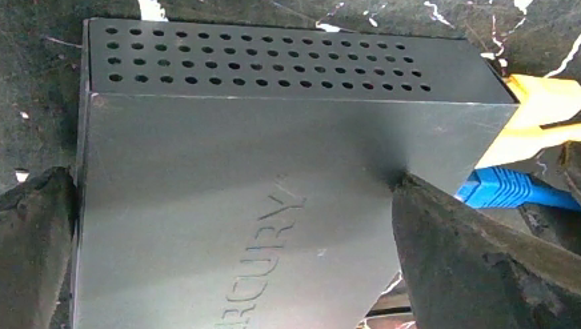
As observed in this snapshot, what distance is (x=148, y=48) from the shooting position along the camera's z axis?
115mm

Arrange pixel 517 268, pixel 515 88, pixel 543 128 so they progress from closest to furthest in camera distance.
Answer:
pixel 517 268 < pixel 515 88 < pixel 543 128

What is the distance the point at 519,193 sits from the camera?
188 mm

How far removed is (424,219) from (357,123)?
25 mm

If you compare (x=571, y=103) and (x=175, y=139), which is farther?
(x=571, y=103)

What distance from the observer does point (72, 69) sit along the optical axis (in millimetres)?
127

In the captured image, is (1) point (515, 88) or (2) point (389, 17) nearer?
(2) point (389, 17)

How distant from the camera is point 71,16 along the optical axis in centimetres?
11.7

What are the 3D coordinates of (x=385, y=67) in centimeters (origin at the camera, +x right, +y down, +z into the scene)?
(2.2, -2.3, 13.4)

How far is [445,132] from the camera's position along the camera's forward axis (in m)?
0.14

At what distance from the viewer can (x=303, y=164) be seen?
0.13 meters

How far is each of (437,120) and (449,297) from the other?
0.135 feet

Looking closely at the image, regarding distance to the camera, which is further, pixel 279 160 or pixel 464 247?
pixel 279 160

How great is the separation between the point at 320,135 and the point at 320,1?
31mm

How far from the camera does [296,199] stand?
0.471 ft

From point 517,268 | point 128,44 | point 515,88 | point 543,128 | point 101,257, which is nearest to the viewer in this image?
point 517,268

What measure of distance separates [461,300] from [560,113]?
0.09 meters

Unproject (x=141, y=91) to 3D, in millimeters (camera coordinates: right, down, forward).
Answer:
(-28, -14, 107)

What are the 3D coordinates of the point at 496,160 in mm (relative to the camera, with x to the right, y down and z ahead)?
(60, -2, 176)

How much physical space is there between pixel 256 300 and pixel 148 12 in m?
0.10

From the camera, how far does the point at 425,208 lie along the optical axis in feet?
0.42

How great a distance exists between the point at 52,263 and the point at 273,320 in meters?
0.08

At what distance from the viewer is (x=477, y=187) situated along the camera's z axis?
0.18m
